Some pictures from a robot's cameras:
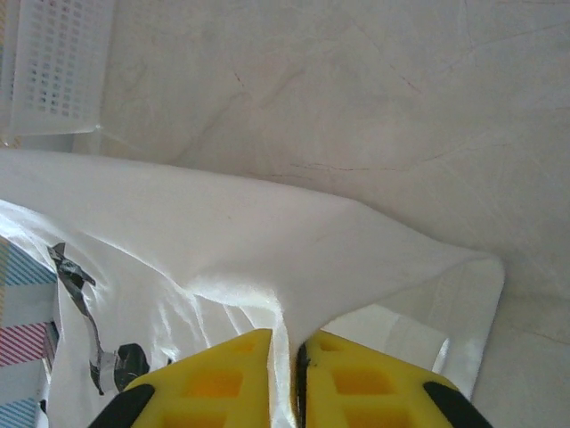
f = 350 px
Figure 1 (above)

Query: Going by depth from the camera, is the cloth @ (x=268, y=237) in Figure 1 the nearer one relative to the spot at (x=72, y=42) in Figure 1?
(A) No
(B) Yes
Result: B
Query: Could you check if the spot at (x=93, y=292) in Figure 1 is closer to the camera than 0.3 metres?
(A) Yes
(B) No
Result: B
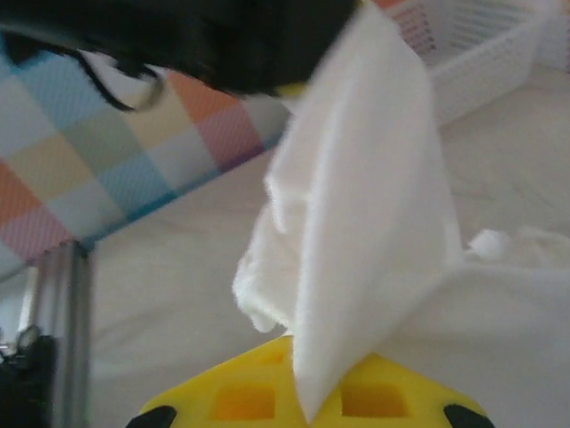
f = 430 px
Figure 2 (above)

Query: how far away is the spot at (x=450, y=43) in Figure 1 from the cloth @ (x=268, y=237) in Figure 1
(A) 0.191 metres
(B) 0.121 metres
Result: B
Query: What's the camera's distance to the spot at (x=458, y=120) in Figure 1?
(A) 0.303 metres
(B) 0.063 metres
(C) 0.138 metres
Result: C
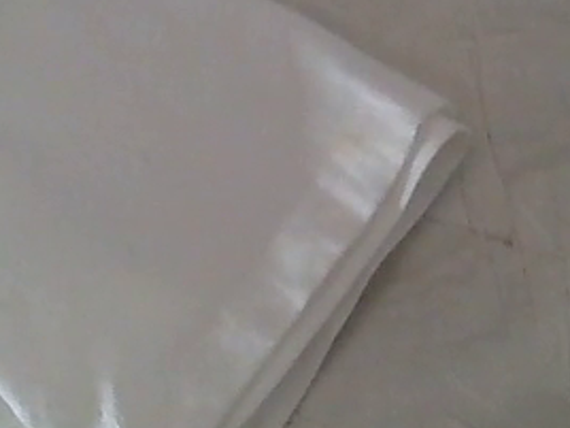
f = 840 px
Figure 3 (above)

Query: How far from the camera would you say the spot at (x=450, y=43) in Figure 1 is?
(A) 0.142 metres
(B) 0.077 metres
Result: A
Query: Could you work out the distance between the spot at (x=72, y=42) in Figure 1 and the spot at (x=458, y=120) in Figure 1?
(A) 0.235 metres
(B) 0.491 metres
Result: B
